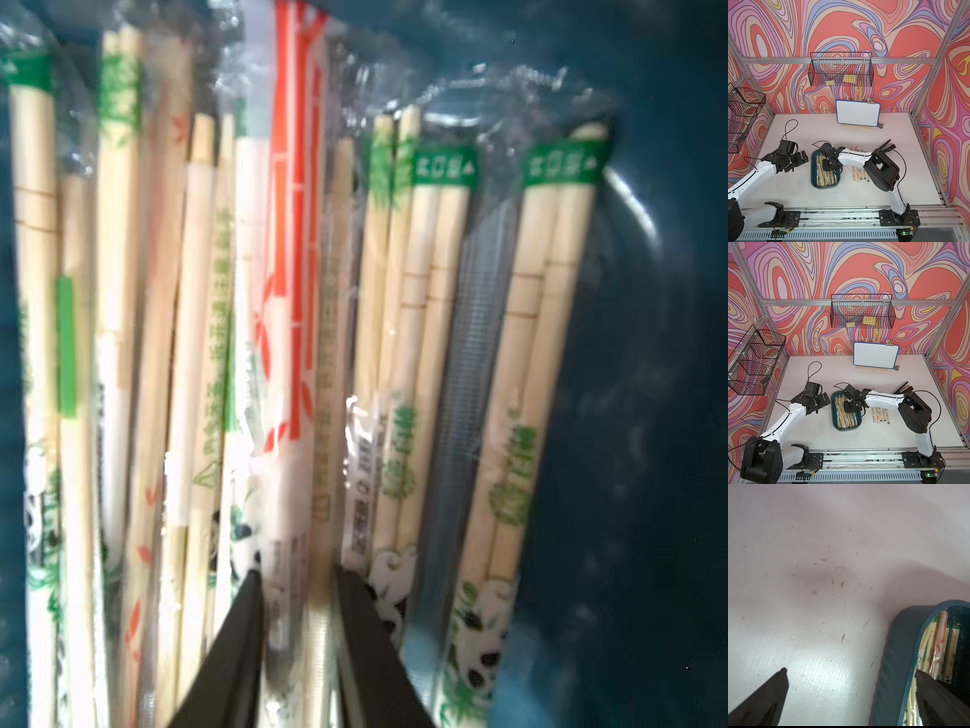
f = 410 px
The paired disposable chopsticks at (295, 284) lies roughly 6.8cm from the fingertips.
